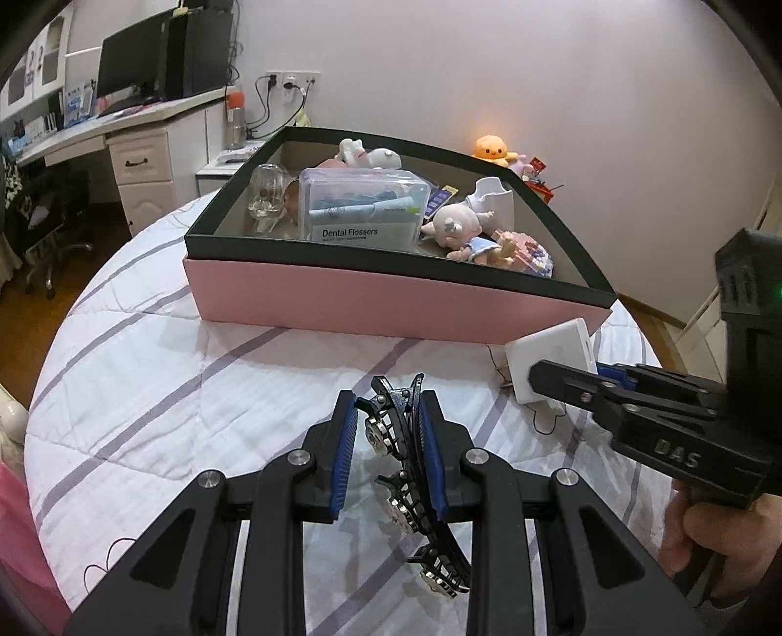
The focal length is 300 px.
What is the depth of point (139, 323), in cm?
14.5
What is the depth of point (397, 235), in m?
0.214
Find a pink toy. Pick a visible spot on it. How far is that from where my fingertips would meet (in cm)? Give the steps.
Where the fingertips would meet: at (383, 400), depth ~ 13.1 cm
Pink toy: at (454, 226), depth ~ 21.9 cm
Forward = object depth - fingertip depth = 21.9 - 13.1 = 8.8 cm
Right of the fingertips ~ 5.5 cm
Down from the fingertips ~ -10.8 cm
Total distance = sqrt(forward**2 + right**2 + down**2) = sqrt(8.8**2 + 5.5**2 + (-10.8)**2) = 15.0 cm
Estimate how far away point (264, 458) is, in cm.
11.9
